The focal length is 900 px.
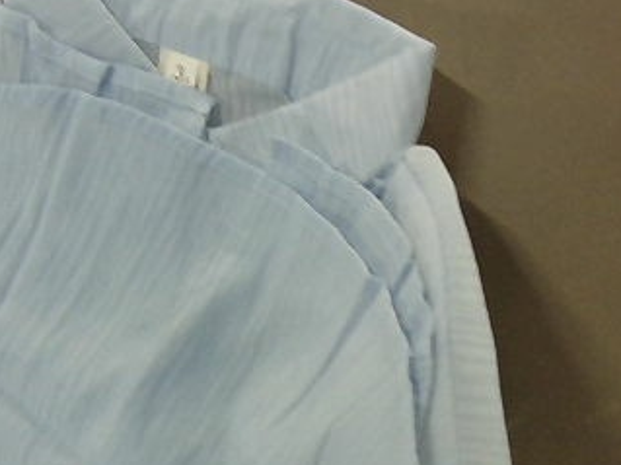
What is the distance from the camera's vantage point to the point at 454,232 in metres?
0.288

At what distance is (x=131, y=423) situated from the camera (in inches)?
15.29

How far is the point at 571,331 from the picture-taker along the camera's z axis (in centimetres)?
32.4

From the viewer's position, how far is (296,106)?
364 millimetres

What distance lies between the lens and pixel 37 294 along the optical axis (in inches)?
16.12

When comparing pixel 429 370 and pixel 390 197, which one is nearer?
pixel 429 370

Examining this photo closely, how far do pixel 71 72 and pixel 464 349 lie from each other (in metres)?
0.240

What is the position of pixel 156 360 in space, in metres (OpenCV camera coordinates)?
(-0.065, 0.055, 0.386)

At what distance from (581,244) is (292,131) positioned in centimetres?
12.2

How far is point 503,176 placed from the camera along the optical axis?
33.6 cm

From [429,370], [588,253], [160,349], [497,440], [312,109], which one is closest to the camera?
[497,440]

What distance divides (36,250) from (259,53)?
13.6 centimetres

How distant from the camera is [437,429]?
0.770ft

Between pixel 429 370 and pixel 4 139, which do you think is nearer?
pixel 429 370

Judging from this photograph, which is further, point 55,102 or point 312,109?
point 55,102

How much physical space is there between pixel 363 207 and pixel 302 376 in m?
0.070

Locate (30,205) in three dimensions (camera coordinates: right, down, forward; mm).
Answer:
(-126, -12, 414)

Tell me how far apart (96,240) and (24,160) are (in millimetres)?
53

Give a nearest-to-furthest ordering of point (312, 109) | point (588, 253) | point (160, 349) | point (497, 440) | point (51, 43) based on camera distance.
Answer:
point (497, 440) < point (588, 253) < point (312, 109) < point (160, 349) < point (51, 43)

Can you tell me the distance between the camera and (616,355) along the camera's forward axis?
31.8 cm

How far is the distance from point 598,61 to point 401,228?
94 millimetres

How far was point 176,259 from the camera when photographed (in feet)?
1.256

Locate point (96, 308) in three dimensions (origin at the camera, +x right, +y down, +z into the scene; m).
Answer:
(-0.093, 0.033, 0.398)
